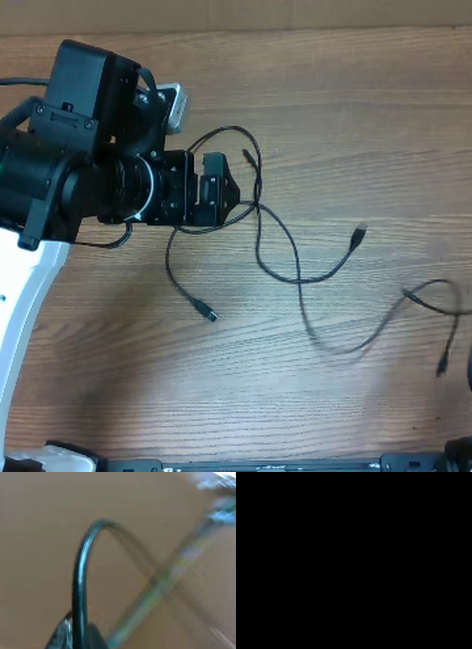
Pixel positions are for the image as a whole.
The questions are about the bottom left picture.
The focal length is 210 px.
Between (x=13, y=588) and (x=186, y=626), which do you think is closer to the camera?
(x=13, y=588)

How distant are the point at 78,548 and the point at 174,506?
1.009 feet

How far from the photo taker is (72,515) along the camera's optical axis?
52.9cm

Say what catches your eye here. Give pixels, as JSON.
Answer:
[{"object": "black cable", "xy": [80, 578]}]

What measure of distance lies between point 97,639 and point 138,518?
55.4 centimetres

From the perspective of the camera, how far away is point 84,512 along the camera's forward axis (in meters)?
0.539

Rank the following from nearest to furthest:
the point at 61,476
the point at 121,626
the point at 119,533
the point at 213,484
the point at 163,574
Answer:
the point at 61,476
the point at 119,533
the point at 213,484
the point at 163,574
the point at 121,626

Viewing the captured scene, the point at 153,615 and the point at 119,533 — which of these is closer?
the point at 119,533

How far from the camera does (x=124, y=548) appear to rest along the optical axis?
2.081 feet

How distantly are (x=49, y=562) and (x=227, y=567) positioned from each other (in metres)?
0.477

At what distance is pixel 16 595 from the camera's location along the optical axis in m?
0.574

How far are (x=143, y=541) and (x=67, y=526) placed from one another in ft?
0.780

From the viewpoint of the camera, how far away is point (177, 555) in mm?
723

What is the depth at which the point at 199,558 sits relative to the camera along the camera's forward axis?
664 mm

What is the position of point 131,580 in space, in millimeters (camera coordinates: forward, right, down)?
(703, 41, 66)

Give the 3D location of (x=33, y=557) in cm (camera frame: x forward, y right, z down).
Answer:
(54.2, -23.3, -0.8)

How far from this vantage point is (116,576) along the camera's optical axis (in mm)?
674

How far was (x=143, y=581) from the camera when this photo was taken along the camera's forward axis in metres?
0.723
